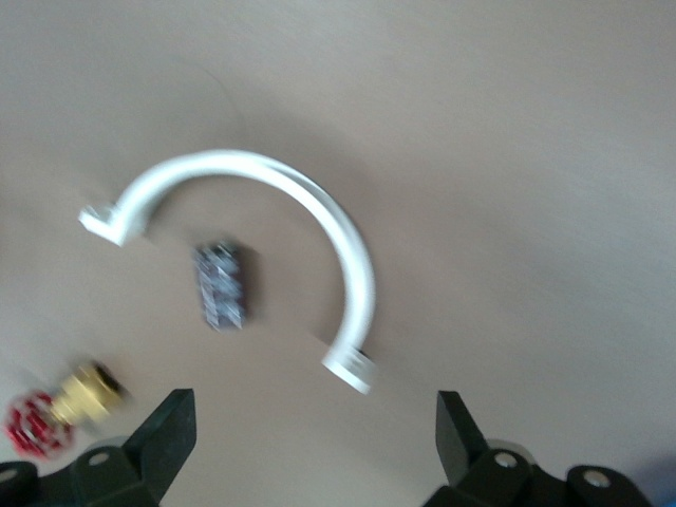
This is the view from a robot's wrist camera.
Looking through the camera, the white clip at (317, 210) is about 22cm away.
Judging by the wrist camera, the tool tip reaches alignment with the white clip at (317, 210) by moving up.
